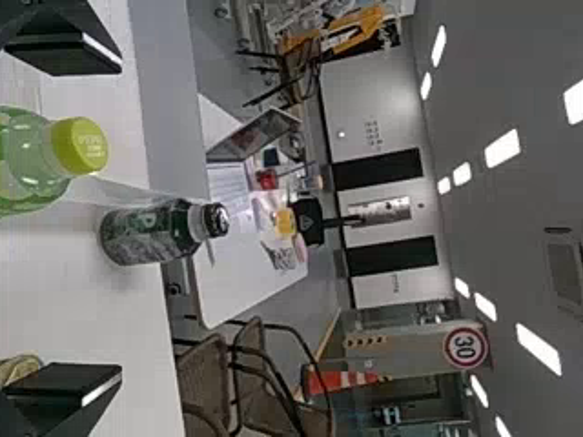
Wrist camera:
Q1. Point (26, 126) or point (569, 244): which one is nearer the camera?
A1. point (26, 126)

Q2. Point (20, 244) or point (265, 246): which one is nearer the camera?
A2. point (20, 244)

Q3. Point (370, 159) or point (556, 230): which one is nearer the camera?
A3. point (556, 230)

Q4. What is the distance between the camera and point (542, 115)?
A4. 3.14 m

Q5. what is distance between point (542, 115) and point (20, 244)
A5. 3.72 m

